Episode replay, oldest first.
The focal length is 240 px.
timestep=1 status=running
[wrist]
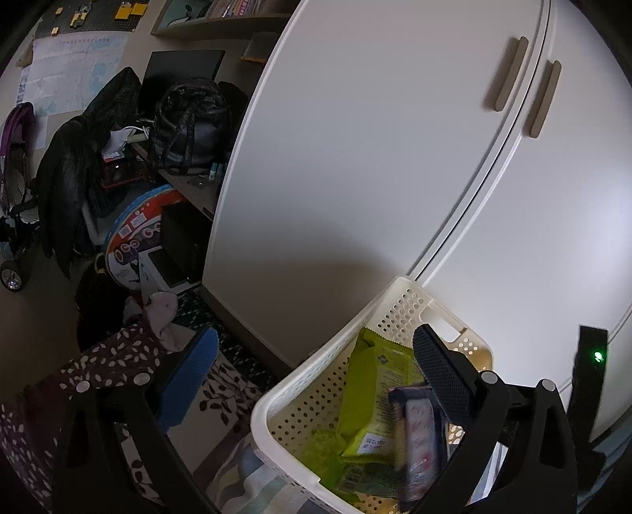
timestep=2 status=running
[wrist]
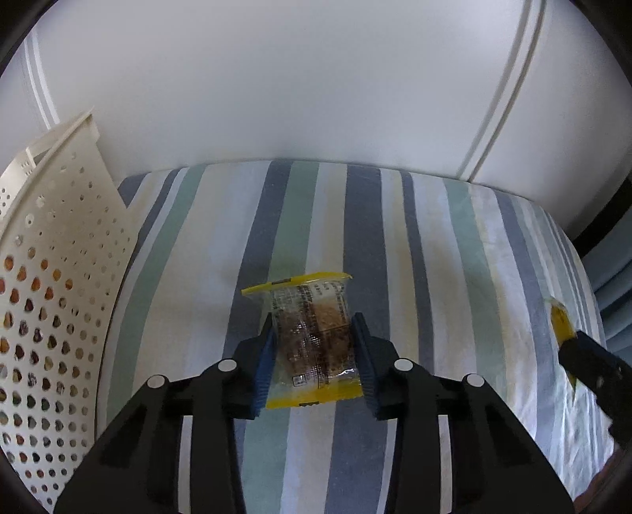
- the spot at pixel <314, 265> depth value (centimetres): 14.8
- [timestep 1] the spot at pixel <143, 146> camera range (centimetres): 75.6
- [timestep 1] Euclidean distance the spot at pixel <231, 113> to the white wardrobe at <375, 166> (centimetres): 62.7
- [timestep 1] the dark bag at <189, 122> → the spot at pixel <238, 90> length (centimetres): 25.8
